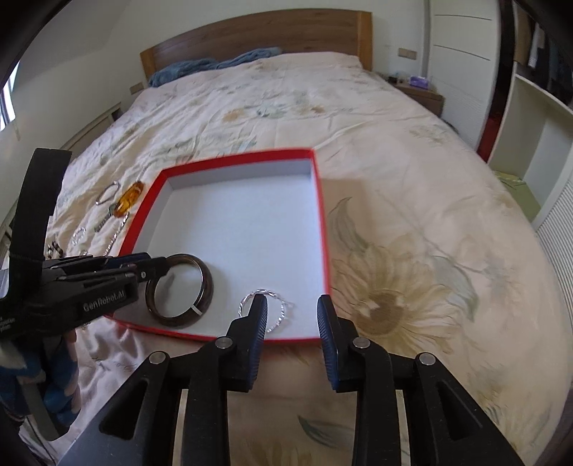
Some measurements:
Question: What is the depth value of the point at <393, 329>? No need to be exact.
Answer: approximately 152 millimeters

Question: Tell me the distance from the camera to the point at <347, 103>. No need to be exact.
Answer: approximately 464 millimeters

Question: Give the depth of the point at <145, 200> relative to the camera. No need to be exact.
Answer: approximately 222 millimeters

Question: Next: the point at <277, 119> or the point at <447, 160>, which is closer to the camera?
Answer: the point at <447, 160>

Question: If I drew a straight line from the point at <145, 200> to the point at <347, 103>, how long would it be? No need to be exact.
Answer: approximately 502 millimeters

Question: What's the 3D distance the point at <328, 196> to the point at <328, 227>? No need to be exact.
Answer: approximately 46 millimeters

Question: Tell me how far into the scene the point at <328, 196> sits, measured from the camera. No need to be exact.
Answer: approximately 249 millimeters

Question: distance from camera to the point at <328, 227>? No need to be exact.
Answer: approximately 223 millimeters

